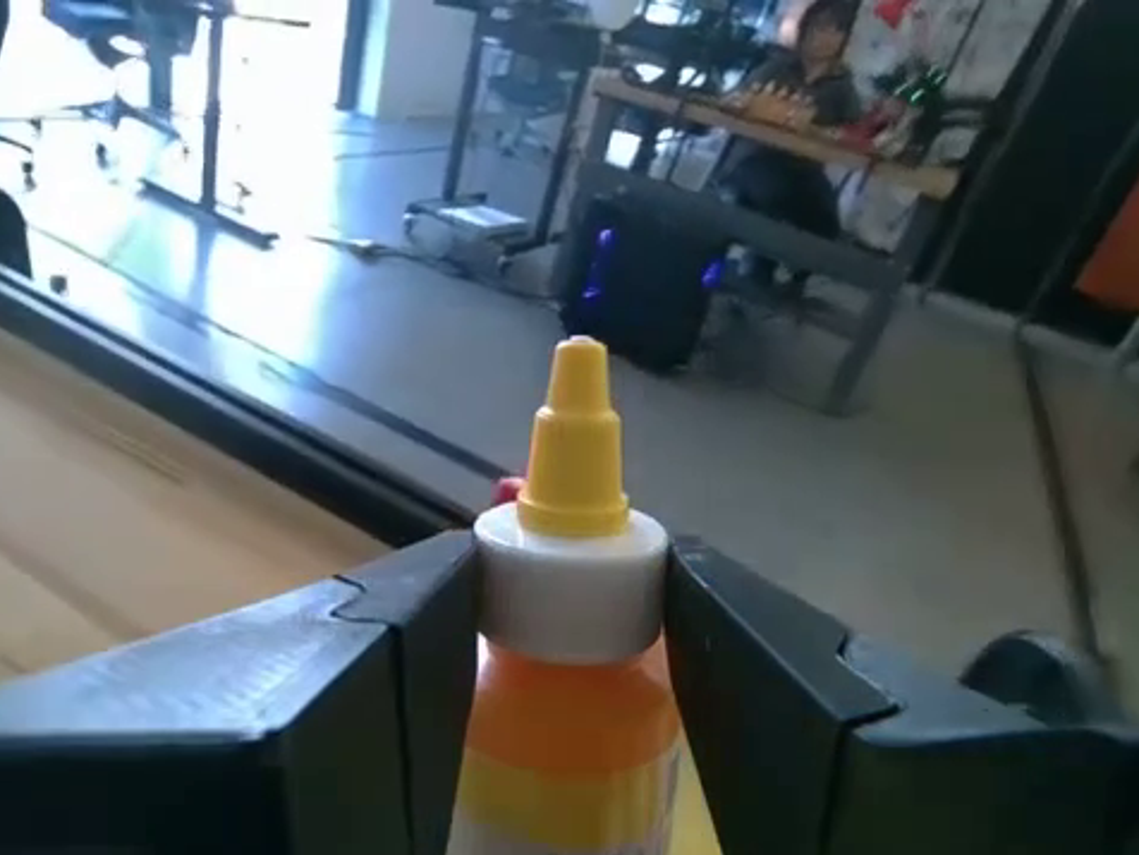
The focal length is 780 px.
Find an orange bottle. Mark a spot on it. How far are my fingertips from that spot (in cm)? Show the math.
Where the fingertips would meet: at (582, 564), depth ≈ 10.9 cm
Orange bottle: at (573, 743), depth ≈ 9.6 cm
Ahead = object depth - fingertip depth = 9.6 - 10.9 = -1.3 cm
Right of the fingertips ≈ -0.2 cm
Down from the fingertips ≈ 2.0 cm
Straight-line distance = √(ahead² + right² + down²) = √((-1.3)² + (-0.2)² + 2.0²) = 2.4 cm
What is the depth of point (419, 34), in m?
4.729
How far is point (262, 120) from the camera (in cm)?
407.0
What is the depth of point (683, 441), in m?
2.360
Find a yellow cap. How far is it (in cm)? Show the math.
Pixel: (573, 504)
Edges: (573, 338), (573, 537)
Apparent size = 537 - 338 = 199 px
Physical size ≈ 2.6 cm
Distance from the camera = focal length · physical size / apparent size = 780 · 2.6 / 199 = 10.2 cm
